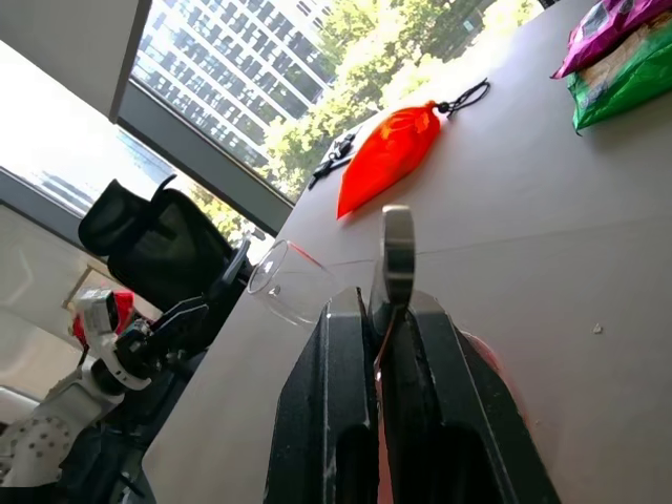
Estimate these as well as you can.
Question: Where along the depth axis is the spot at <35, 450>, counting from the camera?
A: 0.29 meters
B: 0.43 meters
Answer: B

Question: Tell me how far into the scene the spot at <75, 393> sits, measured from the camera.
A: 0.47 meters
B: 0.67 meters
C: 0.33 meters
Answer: A

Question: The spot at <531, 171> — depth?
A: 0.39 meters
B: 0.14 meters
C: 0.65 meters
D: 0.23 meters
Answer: A

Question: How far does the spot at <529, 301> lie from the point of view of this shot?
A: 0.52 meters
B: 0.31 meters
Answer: B

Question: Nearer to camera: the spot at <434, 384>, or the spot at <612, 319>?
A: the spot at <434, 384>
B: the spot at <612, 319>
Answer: A

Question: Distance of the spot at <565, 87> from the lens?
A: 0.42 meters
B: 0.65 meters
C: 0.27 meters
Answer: A

